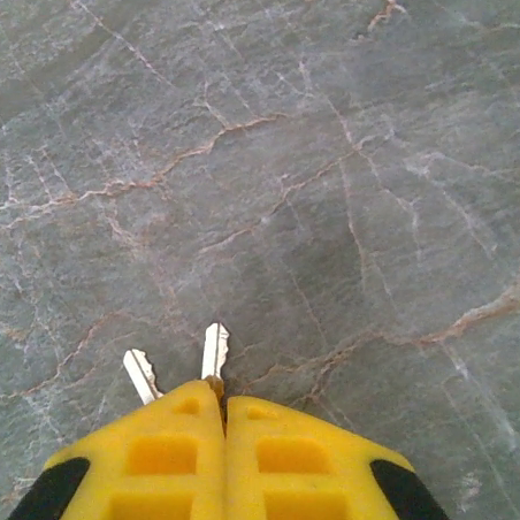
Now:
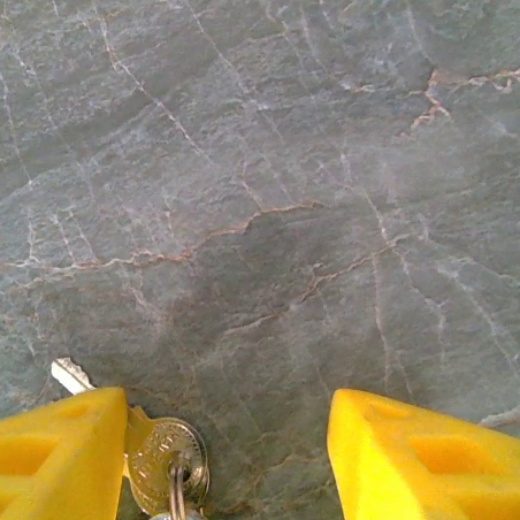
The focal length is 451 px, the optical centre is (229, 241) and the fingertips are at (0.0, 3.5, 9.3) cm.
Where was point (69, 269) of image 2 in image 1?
[47, 206]
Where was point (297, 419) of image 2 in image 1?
[278, 330]
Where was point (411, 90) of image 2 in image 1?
out of view
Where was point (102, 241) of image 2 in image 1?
[76, 175]
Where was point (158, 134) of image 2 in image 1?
[120, 66]
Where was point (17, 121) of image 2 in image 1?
out of view
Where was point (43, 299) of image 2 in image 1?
[25, 238]
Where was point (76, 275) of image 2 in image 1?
[54, 211]
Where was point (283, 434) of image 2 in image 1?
[265, 345]
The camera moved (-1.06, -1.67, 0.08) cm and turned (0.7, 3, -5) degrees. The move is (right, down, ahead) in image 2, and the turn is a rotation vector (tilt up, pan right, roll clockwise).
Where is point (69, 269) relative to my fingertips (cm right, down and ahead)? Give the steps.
Same point in image 1: (47, 206)
Lens distortion: small
Corrected for the turn = (47, 206) rotated by (-0.7, -3, 5) degrees = (23, 194)
Parallax in y = 194 − 269 = -75 px
Pixels from centre = 194 − 241 = -47 px
Depth = (focal length × move down − pixels from centre × move ahead) / parallax = (451 × (-1.67) − (-47) × 0.08) / (-75) = (-753.17 − (-3.76)) / (-75) = -749.41 / (-75) = 10.0 cm
Right of the camera = (x − centre x) × depth / focal length = (69 − 229) × 10.0 / 451 = -3.5 cm
Down from the camera = (y − centre y) × depth / focal length = (269 − 241) × 10.0 / 451 = 0.6 cm
Offset = (right, down, depth) − fingertips = (-3.5, 0.6, 10.0) − (0.0, 3.5, 9.3) = (-3.5, -2.9, 0.7) cm
Would closing now pinch that exact spot? no
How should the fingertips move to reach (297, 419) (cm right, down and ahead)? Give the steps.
Same point in image 1: (278, 330)
Lens distortion: small
Corrected for the turn = (278, 330) rotated by (-0.7, -3, 5) degrees = (246, 338)
Parallax in y = 338 − 419 = -81 px
Pixels from centre = 338 − 241 = 97 px
Depth = (focal length × move down − pixels from centre × move ahead) / parallax = (451 × (-1.67) − 97 × 0.08) / (-81) = (-753.17 − 7.76) / (-81) = -760.93 / (-81) = 9.4 cm
Right of the camera = (x − centre x) × depth / focal length = (297 − 229) × 9.4 / 451 = 1.4 cm
Down from the camera = (y − centre y) × depth / focal length = (419 − 241) × 9.4 / 451 = 3.7 cm
Offset = (right, down, depth) − fingertips = (1.4, 3.7, 9.4) − (0.0, 3.5, 9.3) = (1.4, 0.2, 0.1) cm
Would closing now pinch that exact spot? yes
